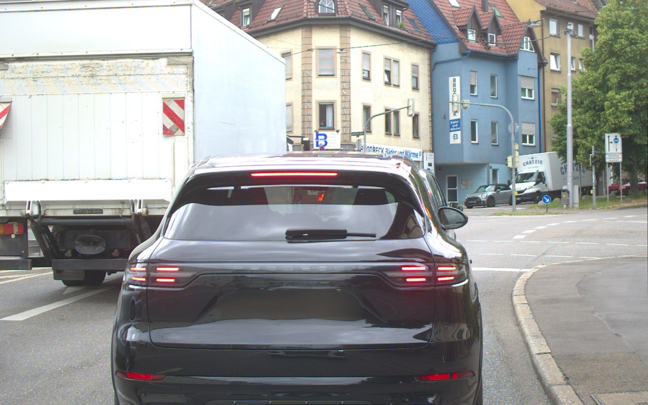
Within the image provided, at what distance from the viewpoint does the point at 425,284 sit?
565cm

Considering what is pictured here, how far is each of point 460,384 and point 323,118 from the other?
6360 centimetres

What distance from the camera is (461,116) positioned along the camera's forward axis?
256 feet

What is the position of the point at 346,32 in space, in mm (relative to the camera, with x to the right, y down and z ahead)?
(1446, -9821, 69101)

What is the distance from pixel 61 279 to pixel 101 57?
11.0ft

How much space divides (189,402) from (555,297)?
8.41 metres

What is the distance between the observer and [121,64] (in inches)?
524

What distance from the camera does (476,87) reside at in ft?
256

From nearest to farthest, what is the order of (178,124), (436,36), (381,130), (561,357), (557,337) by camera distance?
(561,357) < (557,337) < (178,124) < (381,130) < (436,36)

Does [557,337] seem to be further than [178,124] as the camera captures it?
No

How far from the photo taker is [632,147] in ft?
207

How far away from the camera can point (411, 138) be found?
246ft

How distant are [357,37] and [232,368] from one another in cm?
6453

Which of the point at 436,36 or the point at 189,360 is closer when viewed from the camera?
the point at 189,360

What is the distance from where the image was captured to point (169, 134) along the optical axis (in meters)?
13.2

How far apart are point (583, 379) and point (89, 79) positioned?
7371 millimetres

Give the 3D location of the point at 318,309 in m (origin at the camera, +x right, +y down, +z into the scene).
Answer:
(-0.02, 0.53, 5.52)

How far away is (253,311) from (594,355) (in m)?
4.29

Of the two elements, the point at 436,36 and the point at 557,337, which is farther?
the point at 436,36

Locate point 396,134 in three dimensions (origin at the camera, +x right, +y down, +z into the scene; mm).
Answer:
(4719, -4033, 73192)

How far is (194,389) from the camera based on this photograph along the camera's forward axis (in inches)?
223

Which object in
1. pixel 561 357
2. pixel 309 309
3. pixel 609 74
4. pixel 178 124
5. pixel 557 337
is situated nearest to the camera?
pixel 309 309

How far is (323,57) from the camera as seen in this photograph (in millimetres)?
69050
